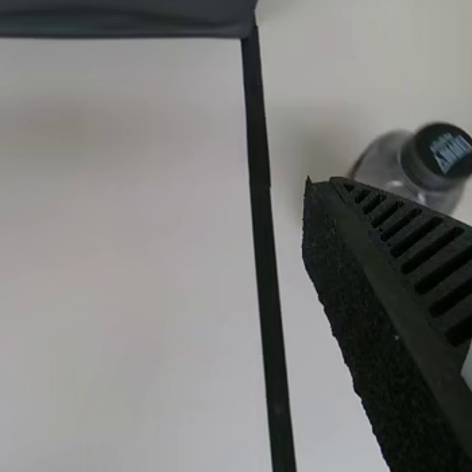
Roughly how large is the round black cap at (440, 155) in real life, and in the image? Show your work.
Physical size ≈ 4.3 cm
Edges: (414, 182), (465, 132)
Apparent size = √((465 - 414)² + (182 - 132)²) = 71 px
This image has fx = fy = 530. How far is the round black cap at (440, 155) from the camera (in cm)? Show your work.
Distance = focal length · physical size / apparent size = 530 · 4.3 / 71 = 32.1 cm
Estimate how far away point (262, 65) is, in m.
0.526
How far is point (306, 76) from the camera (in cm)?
52.3
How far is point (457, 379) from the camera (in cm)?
6.4
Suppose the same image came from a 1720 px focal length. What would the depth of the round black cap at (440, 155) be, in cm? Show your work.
Distance = focal length · physical size / apparent size = 1720 · 4.3 / 71 = 104.2 cm
